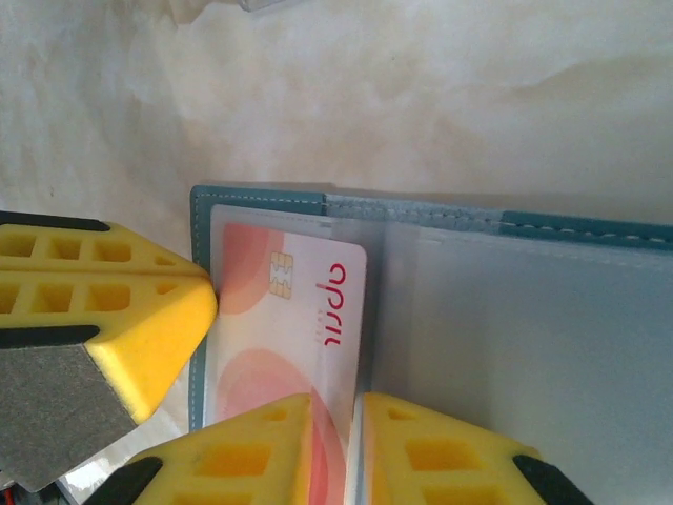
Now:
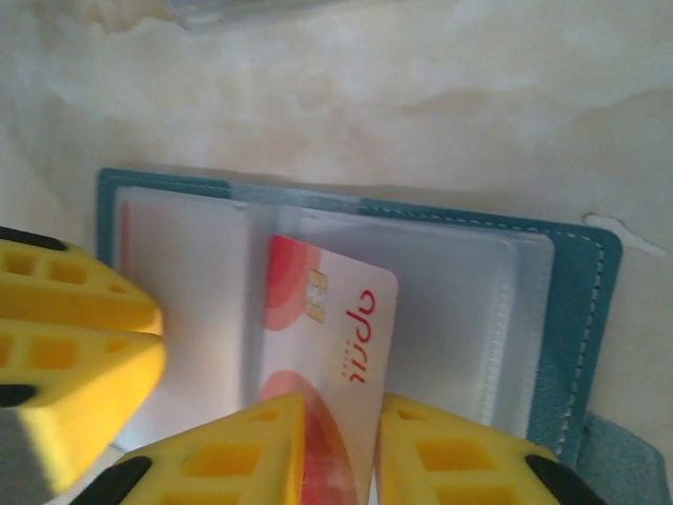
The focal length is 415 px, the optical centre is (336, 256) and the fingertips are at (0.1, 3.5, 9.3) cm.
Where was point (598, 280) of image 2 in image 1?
out of view
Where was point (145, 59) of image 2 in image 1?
[210, 50]
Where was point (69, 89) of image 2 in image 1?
[144, 89]
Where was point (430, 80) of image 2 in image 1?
[553, 48]
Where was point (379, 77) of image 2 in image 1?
[479, 49]
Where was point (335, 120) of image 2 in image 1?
[422, 111]
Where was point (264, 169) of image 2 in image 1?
[337, 177]
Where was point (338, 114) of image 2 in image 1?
[424, 103]
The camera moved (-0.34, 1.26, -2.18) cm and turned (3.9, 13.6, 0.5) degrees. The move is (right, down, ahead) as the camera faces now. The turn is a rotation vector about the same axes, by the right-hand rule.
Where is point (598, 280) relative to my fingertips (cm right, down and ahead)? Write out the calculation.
In image 1: out of view, so can't triangulate
Depth by eye ≈ 8.8 cm
Right of the camera = (x - centre x) · depth / focal length = (598 - 336) · 8.8 / 415 = 5.6 cm
Down from the camera = (y - centre y) · depth / focal length = (280 - 256) · 8.8 / 415 = 0.5 cm
From the fingertips = (right, down, depth) - fingertips = (5.6, 0.5, 8.8) - (0.1, 3.5, 9.3) = (5.5, -3.0, -0.5) cm
Would the fingertips close on that exact spot? no
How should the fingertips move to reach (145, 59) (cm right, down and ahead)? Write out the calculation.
In image 1: (210, 50)
Lens distortion: small
With the camera's turn undone = (210, 50) rotated by (-3.9, -13.6, -0.5) degrees = (96, 66)
Disparity in x = 96 - 145 = -49 px
Pixels from centre = 96 - 336 = -240 px
Depth = (focal length · move right - pixels from centre · move ahead) / disparity = (415 · (-0.34) - (-240) · (-2.18)) / (-49) = (-141.1 - 523.2) / (-49) = -664.3 / (-49) = 13.6 cm
Right of the camera = (x - centre x) · depth / focal length = (145 - 336) · 13.6 / 415 = -6.3 cm
Down from the camera = (y - centre y) · depth / focal length = (59 - 256) · 13.6 / 415 = -6.5 cm
From the fingertips = (right, down, depth) - fingertips = (-6.3, -6.5, 13.6) - (0.1, 3.5, 9.3) = (-6.4, -10.0, 4.3) cm
Would the fingertips close on that exact spot? no
